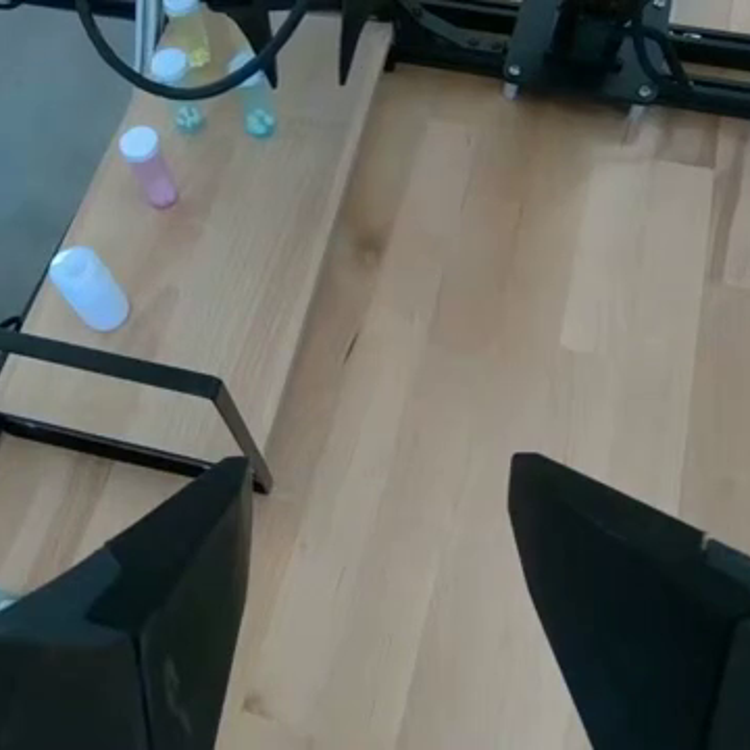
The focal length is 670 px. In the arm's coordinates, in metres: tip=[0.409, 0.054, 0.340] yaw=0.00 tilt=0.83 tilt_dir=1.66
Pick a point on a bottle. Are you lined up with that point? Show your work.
Bottle: at (140, 144)
Spot straight below the gripper: (391, 648)
Error right in the image ≈ -0.160 m
Error up in the image ≈ 0.311 m
Image right, in the arm's axes = (cos(yaw), sin(yaw)) = (cos(0.00), sin(0.00)) = (1.000, 0.000)
Image up, in the arm's axes = (-sin(yaw), cos(yaw)) = (0.000, 1.000)
Move = error right · image right + error up · image up = -0.160 · (1.000, 0.000) + 0.311 · (0.000, 1.000) = (-0.160, 0.311) m
Goal = tip + move = (0.409, 0.054) + (-0.160, 0.311) = (0.249, 0.365) m
Length of the move = √((-0.160)² + 0.311²) = 0.350 m
Lined up (within 0.02 m)? 0.350 ≥ 0.02, so no
